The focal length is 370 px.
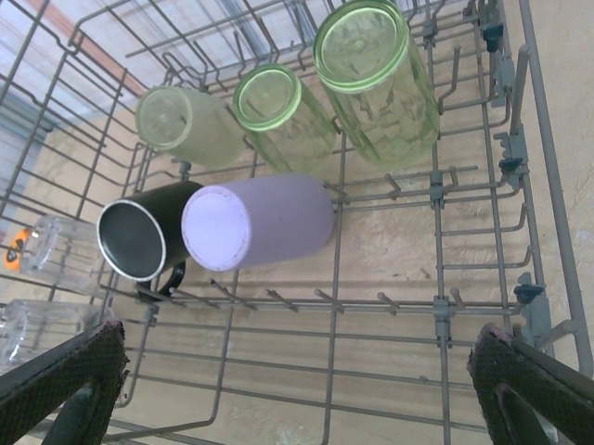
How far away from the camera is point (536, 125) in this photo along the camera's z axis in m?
0.338

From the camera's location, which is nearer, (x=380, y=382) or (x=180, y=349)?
(x=380, y=382)

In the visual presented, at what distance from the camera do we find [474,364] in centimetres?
9.2

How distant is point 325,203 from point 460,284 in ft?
0.449

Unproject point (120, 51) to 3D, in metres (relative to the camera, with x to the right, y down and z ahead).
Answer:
(-0.287, -0.278, 0.595)

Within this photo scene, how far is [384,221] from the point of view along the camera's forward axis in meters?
0.366

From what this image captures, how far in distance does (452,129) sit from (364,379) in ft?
0.839

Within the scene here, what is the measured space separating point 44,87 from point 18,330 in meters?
0.557

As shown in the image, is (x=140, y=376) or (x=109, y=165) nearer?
(x=140, y=376)

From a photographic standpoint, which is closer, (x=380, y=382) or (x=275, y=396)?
(x=380, y=382)

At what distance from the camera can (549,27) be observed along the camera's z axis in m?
0.370

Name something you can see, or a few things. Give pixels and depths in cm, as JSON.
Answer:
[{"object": "lavender cup", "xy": [264, 222], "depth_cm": 25.6}]

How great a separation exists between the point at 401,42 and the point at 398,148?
10.4cm

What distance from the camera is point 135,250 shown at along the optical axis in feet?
1.122

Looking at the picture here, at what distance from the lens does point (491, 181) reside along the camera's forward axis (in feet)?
1.000

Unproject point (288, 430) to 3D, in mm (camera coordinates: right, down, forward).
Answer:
(-6, 190, 328)

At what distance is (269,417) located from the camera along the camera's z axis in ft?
1.113

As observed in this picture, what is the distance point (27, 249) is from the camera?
1.267 ft
